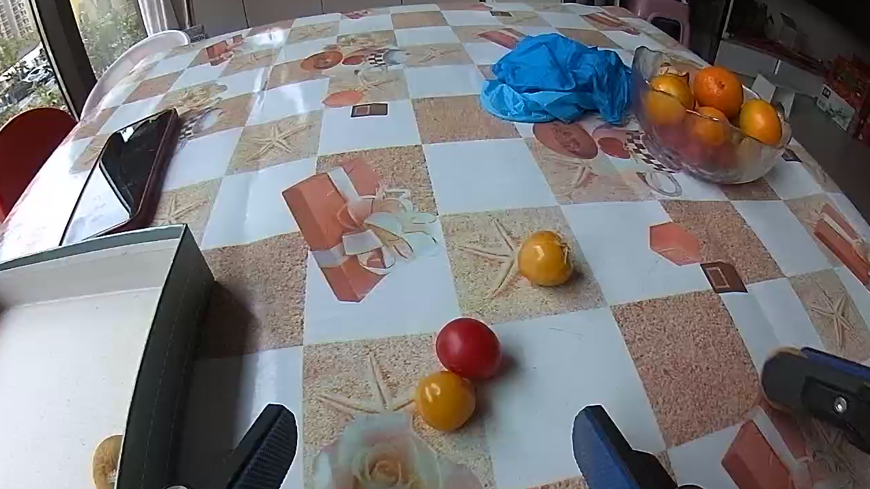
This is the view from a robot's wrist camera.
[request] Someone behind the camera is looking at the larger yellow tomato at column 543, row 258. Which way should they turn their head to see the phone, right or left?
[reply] Left.
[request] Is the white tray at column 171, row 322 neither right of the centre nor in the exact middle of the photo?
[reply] Yes.
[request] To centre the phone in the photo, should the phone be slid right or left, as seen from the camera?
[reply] Right.
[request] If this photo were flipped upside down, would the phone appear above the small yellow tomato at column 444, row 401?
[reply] No.
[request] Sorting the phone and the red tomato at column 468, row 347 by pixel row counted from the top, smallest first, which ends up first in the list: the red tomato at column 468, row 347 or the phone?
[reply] The phone.
